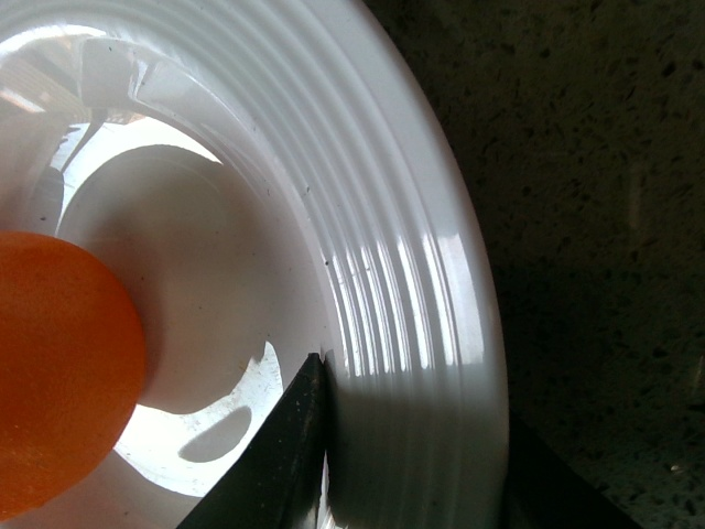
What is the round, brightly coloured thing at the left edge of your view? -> An orange
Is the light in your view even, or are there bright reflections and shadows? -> Uneven, with bright reflections and shadows
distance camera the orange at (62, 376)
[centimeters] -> 9.8
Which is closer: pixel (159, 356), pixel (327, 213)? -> pixel (327, 213)
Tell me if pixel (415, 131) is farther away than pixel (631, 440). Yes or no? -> No
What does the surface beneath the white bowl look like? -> It is a dark, speckled surface, like a stone countertop.
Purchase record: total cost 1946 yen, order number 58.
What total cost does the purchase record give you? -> 1946 yen
